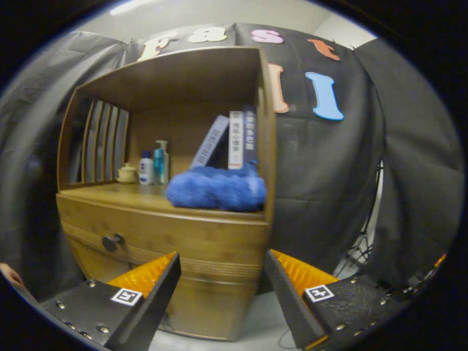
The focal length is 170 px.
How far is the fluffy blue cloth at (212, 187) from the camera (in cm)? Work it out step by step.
Actual size ≈ 16.5 cm
Opposite edges: (167, 187), (265, 187)
Apparent size = 265 - 167 = 98 px
Depth = focal length · actual size / apparent size = 170 · 16.5 / 98 = 28.6 cm
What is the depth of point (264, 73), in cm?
22.7
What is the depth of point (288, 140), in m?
0.62
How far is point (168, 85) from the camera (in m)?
0.41
